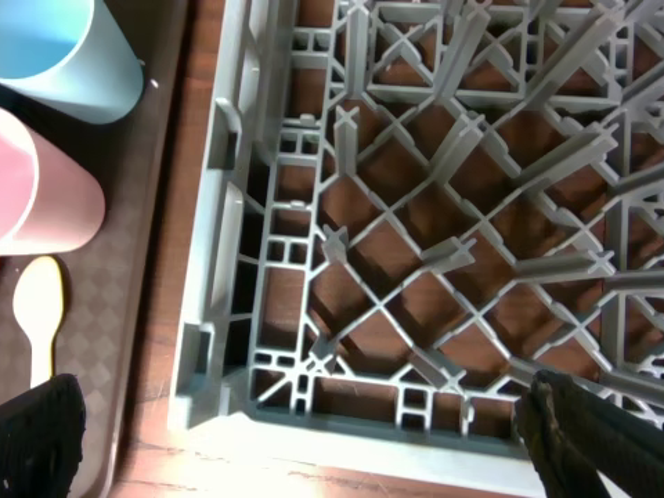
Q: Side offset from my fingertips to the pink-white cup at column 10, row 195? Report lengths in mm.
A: For the pink-white cup at column 10, row 195: 164 millimetres left.
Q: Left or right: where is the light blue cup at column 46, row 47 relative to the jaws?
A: It's left for the light blue cup at column 46, row 47.
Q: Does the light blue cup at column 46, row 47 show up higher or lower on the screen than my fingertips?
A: In the picture, the light blue cup at column 46, row 47 appears higher than the fingertips.
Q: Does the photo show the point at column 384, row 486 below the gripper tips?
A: Yes.
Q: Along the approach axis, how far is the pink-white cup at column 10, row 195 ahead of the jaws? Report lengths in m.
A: Roughly 0.170 metres.
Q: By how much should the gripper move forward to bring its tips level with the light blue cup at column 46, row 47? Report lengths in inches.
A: 8.8 inches from the fingertips.
